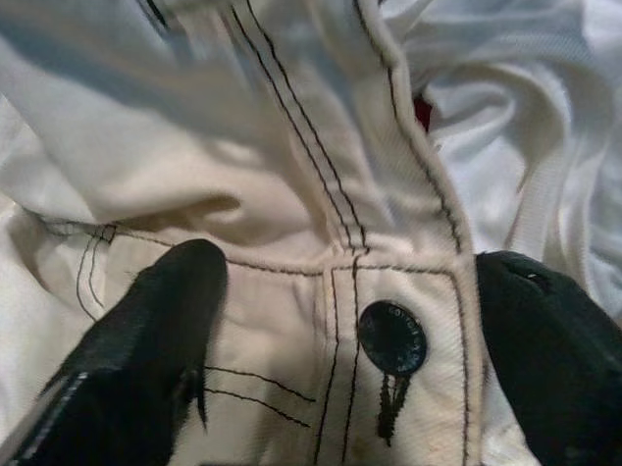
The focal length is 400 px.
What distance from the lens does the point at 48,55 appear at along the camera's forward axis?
0.307ft

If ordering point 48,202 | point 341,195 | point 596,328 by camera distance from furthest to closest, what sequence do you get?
point 48,202, point 341,195, point 596,328

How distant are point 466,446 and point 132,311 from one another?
2.63 inches

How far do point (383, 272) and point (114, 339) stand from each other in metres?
0.052

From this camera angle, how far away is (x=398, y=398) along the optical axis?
0.080 m

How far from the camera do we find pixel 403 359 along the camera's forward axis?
80 millimetres

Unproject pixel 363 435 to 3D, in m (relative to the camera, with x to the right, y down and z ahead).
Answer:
(0.011, 0.042, 0.082)

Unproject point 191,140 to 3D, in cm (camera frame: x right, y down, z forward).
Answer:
(-3.2, -2.5, 10.7)

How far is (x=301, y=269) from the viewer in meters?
0.105

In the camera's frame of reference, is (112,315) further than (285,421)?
No

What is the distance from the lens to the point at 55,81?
99mm

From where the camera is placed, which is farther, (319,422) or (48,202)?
(48,202)

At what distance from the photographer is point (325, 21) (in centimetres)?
7.2

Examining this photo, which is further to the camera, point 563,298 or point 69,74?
point 69,74

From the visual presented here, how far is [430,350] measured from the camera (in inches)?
3.10

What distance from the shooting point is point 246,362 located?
0.336 ft

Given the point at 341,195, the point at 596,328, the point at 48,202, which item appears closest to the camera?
the point at 596,328

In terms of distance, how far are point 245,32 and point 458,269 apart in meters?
0.066

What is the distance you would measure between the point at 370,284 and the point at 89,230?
0.101 m

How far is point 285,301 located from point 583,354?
6.5 cm

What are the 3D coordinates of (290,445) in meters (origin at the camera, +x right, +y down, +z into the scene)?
(-0.005, 0.049, 0.092)

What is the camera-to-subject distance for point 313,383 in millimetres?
93

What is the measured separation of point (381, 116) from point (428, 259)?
0.102ft
